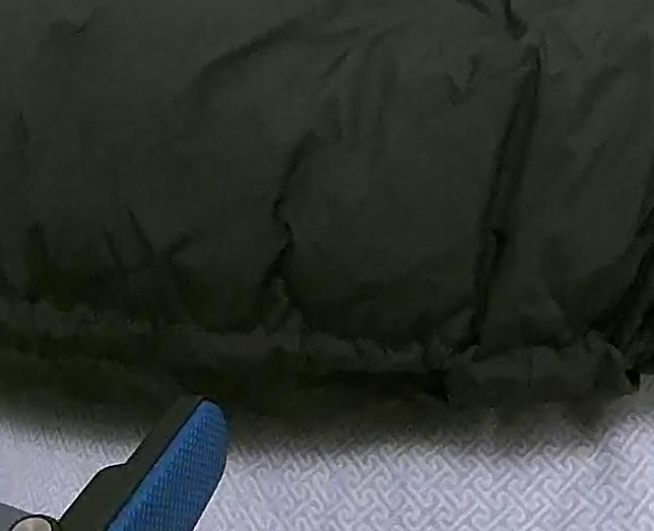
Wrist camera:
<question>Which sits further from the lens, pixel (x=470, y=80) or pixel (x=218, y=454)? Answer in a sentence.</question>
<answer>Pixel (x=470, y=80) is further.</answer>
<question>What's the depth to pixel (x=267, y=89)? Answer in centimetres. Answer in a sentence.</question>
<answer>It's roughly 16.4cm from the lens.</answer>
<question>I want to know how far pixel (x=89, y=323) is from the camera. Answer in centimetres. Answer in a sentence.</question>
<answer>It's about 18.1cm away.</answer>
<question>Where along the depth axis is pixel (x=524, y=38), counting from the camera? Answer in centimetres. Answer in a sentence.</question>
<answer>I'd say 15.9cm.</answer>
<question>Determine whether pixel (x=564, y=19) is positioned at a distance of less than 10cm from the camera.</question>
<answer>No.</answer>
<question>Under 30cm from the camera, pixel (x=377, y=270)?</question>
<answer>Yes.</answer>
